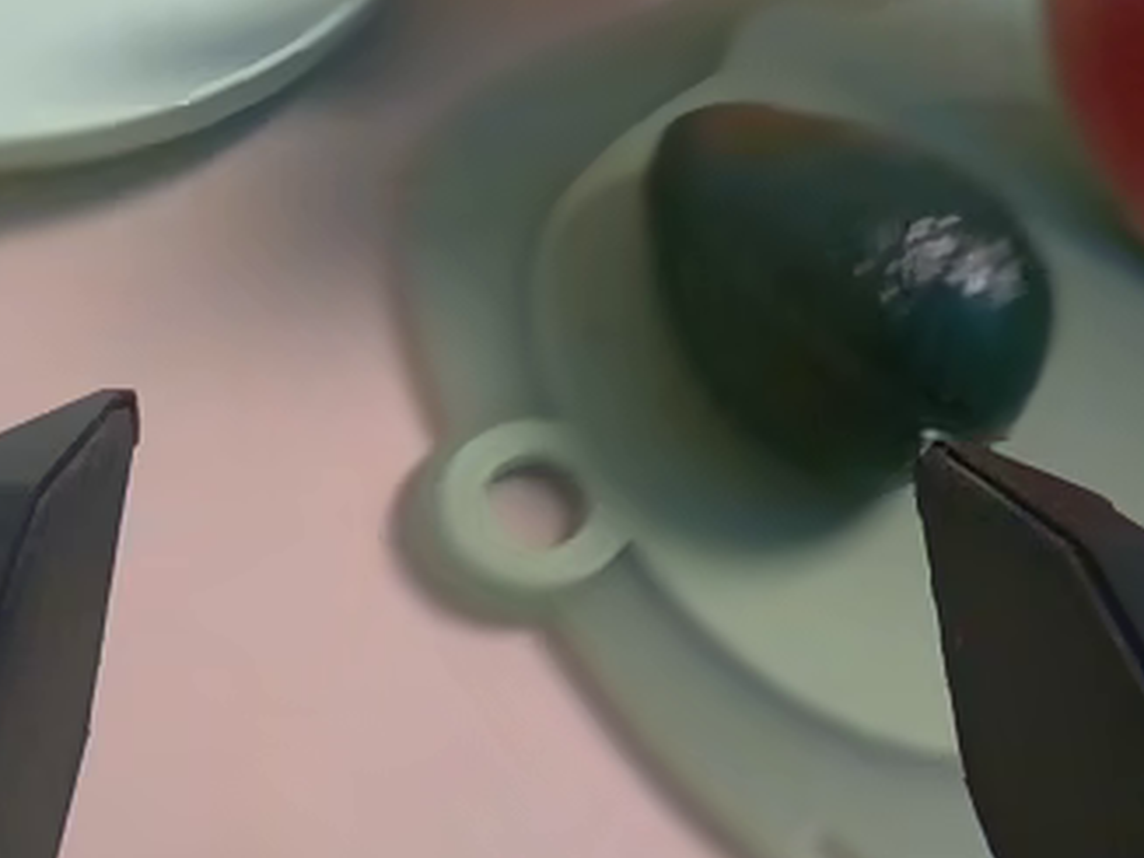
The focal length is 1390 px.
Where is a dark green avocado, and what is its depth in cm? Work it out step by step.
Location: (851, 288)
Edge pixels: (653, 227), (1036, 380)
Span in pixels = √((1036 - 653)² + (380 - 227)²) = 412 px
True span ≈ 6.8 cm
Distance = focal length · true span / span in pixels = 1390 · 6.8 / 412 = 22.9 cm
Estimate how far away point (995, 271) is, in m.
0.217
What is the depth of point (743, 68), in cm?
32.6
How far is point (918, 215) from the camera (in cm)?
22.2
